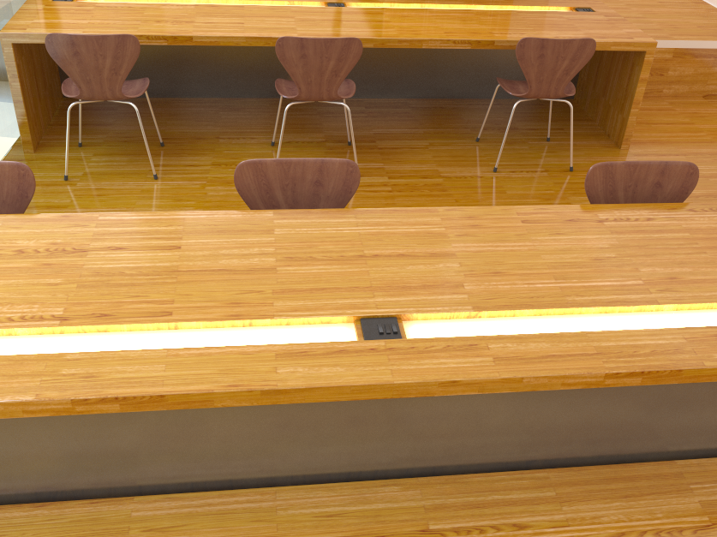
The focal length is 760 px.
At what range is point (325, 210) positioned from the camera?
2.26 meters

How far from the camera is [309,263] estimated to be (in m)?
2.03

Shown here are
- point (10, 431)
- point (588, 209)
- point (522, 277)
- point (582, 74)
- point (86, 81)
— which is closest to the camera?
point (10, 431)

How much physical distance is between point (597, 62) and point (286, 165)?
9.12 ft

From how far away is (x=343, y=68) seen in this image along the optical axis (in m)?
3.43

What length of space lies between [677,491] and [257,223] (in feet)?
4.26

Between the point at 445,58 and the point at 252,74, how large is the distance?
1152 millimetres

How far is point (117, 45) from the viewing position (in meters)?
3.24

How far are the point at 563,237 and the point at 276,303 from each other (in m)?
0.88

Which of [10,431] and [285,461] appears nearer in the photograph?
[10,431]

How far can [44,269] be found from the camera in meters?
1.95

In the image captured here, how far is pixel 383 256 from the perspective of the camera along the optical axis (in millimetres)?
2075

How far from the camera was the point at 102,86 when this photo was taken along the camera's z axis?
3.36 metres

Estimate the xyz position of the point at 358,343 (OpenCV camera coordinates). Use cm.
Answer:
(0, 17, 177)

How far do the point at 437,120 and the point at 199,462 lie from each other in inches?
120

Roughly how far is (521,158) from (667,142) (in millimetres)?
943

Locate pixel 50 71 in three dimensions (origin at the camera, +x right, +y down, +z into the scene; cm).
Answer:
(-167, -107, 409)

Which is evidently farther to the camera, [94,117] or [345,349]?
[94,117]

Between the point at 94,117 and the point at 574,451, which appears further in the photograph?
the point at 94,117

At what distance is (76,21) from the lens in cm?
361

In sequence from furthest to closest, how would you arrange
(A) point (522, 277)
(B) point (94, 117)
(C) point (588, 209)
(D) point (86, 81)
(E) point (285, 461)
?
(B) point (94, 117) → (D) point (86, 81) → (C) point (588, 209) → (A) point (522, 277) → (E) point (285, 461)

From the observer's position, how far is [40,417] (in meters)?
1.61

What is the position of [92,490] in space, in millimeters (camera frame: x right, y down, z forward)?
(-609, 508, 1759)
